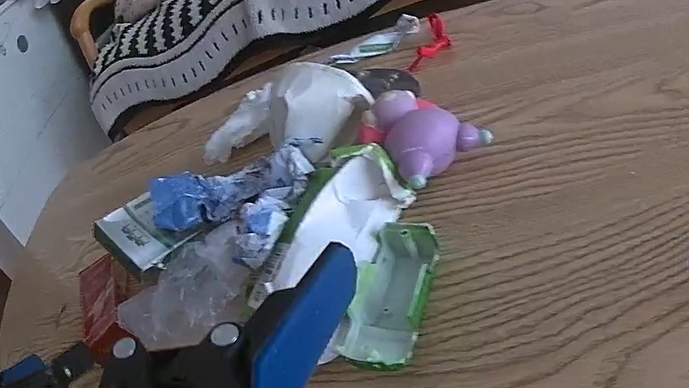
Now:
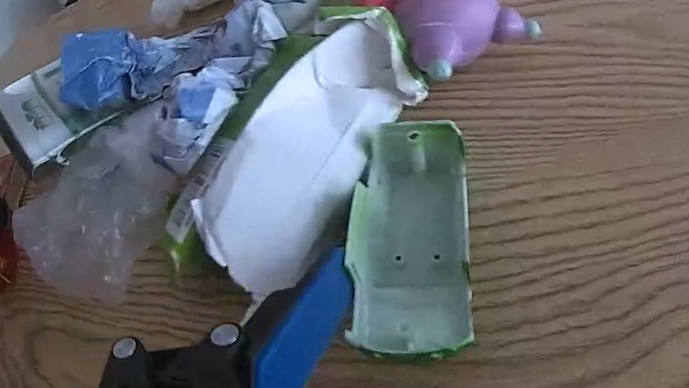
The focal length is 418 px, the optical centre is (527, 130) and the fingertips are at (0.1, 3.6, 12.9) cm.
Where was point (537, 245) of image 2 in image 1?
[496, 290]
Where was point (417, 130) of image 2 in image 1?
[406, 229]
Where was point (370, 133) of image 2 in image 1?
[378, 229]
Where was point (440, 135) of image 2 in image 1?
[421, 233]
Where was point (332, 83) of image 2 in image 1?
[348, 199]
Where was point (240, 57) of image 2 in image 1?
[284, 187]
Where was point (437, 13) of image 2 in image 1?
[412, 141]
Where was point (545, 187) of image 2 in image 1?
[500, 251]
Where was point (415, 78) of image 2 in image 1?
[404, 188]
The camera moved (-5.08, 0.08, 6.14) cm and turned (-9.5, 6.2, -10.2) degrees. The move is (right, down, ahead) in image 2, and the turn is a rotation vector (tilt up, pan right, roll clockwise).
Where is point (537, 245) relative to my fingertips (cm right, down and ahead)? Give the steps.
Match in image 1: (496, 290)
Lens distortion: small
With the camera's turn undone = (496, 290) rotated by (9.5, -6.2, 10.2) degrees = (431, 205)
Parallax in x = 431 − 537 = -106 px
Pixels from centre = 431 − 527 = -96 px
Depth = (focal length × move right − pixels from centre × move ahead) / parallax = (418 × (-5.08) − (-96) × 6.14) / (-106) = (-2123.44 − (-589.44)) / (-106) = -1534 / (-106) = 14.5 cm
Right of the camera ≈ 0.4 cm
Down from the camera ≈ 4.1 cm
Offset = (right, down, depth) − fingertips = (0.4, 4.1, 14.5) − (0.1, 3.6, 12.9) = (0.3, 0.5, 1.6) cm
If I closed now, would that point be between the fingertips? maybe
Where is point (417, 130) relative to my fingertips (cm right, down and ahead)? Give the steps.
Match in image 1: (406, 229)
Lens distortion: too large to triangulate
Depth by eye ≈ 14.2 cm
Right of the camera = (x − centre x) × depth / focal length = (417 − 527) × 14.2 / 418 = -3.7 cm
Down from the camera = (y − centre y) × depth / focal length = (130 − 130) × 14.2 / 418 = 0.0 cm
Offset = (right, down, depth) − fingertips = (-3.7, 0.0, 14.2) − (0.1, 3.6, 12.9) = (-3.8, -3.6, 1.3) cm
If I closed now, would that point be between the fingertips? no
